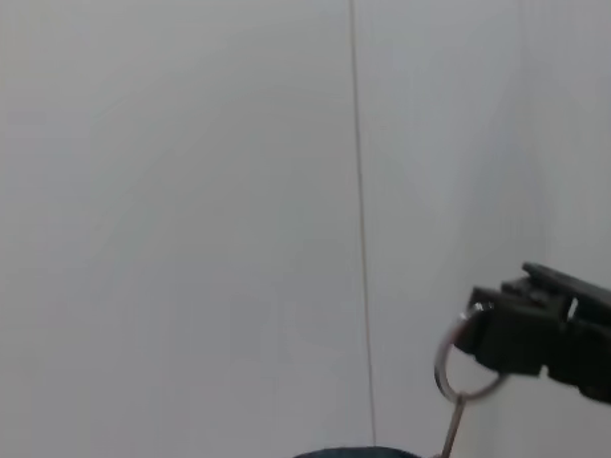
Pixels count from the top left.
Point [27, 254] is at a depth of 0.475 meters.
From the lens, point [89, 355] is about 0.501 meters away.
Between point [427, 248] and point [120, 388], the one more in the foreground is point [120, 388].
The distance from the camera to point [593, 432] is 1.047 meters.
